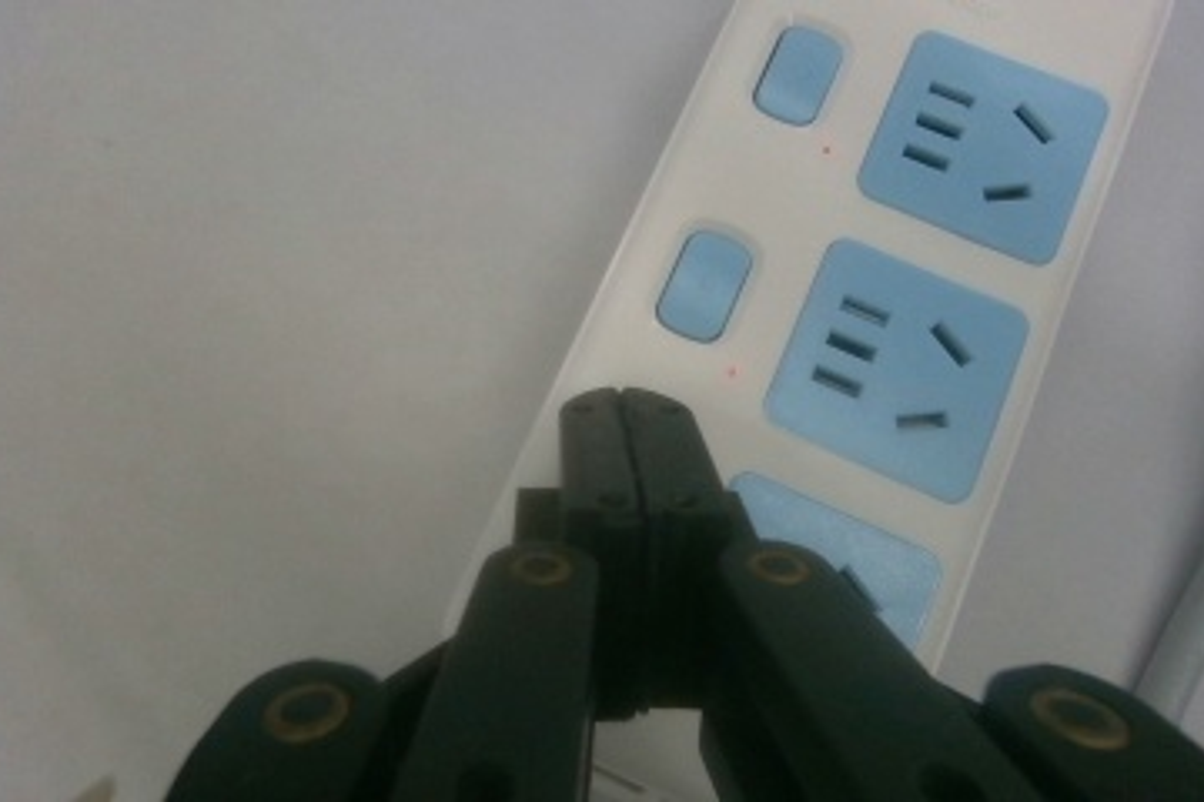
Measure the width of the switch button from the image. In cm, please. Return JSON.
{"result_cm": 1.1}

how long the switch button is? In cm, please. Return JSON.
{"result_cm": 1.8}

